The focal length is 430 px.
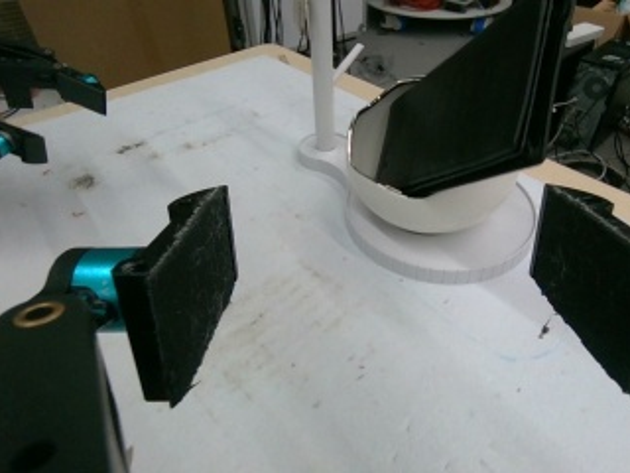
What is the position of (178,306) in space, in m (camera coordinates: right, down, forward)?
(-0.025, 0.013, 0.082)

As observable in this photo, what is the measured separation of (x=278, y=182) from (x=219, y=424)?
9.59 inches

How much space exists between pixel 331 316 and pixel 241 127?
0.304m

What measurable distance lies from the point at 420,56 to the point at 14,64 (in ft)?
8.043

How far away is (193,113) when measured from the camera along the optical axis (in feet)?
1.823

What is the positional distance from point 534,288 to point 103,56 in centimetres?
172.9

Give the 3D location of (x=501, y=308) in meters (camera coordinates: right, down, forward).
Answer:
(0.136, 0.052, 0.301)

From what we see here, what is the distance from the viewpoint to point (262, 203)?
0.411 meters

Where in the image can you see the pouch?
[471,97]

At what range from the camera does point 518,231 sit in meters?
0.341

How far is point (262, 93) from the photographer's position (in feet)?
1.946

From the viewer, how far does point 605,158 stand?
1.516m

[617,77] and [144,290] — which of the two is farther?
[617,77]

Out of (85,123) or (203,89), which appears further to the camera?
(203,89)

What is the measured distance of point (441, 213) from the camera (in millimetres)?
300

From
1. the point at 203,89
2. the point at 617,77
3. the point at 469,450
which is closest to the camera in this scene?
the point at 469,450

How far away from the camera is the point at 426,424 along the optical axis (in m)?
0.245

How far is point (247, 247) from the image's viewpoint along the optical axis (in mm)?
368
